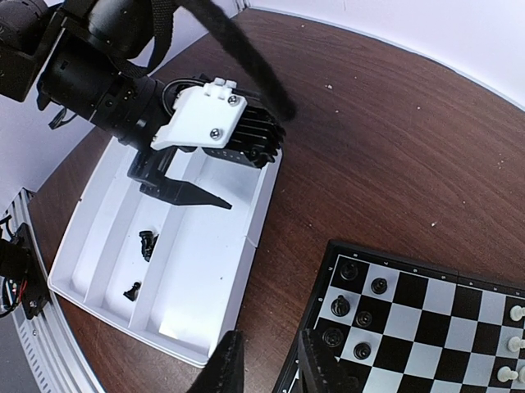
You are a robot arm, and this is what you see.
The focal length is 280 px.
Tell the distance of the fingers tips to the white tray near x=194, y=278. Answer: 22.3 centimetres
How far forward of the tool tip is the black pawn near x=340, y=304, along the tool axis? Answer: 10.4 centimetres
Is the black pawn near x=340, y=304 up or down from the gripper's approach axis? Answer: Down
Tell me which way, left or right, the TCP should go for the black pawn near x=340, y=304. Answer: Right
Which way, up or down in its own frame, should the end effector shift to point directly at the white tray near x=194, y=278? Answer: Down
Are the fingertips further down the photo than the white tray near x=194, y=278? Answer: Yes
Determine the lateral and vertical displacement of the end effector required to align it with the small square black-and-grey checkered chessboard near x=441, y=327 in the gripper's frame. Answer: Right: 16.3 centimetres / down: 11.1 centimetres
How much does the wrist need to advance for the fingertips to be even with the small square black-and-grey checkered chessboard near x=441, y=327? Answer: 7.6 centimetres
